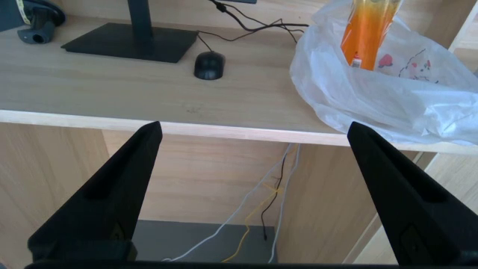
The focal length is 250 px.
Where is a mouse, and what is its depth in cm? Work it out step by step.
Pixel: (210, 63)
Opposite edges: (195, 65), (224, 65)
Size in pixels = 224 - 195 = 29 px
Physical size: about 5.0 cm
Distance from the camera = focal length * physical size / size in pixels = 250 * 5.0 / 29 = 43.1 cm
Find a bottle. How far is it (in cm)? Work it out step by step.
Pixel: (372, 14)
Opposite edges: (347, 25), (384, 35)
Size in pixels = sqrt((384 - 347)^2 + (35 - 25)^2) = 38 px
Physical size: about 5.8 cm
Distance from the camera = focal length * physical size / size in pixels = 250 * 5.8 / 38 = 38.2 cm
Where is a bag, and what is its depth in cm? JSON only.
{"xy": [412, 99], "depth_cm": 22.0}
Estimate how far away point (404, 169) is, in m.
0.10
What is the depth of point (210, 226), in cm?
118.9
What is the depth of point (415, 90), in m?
0.22
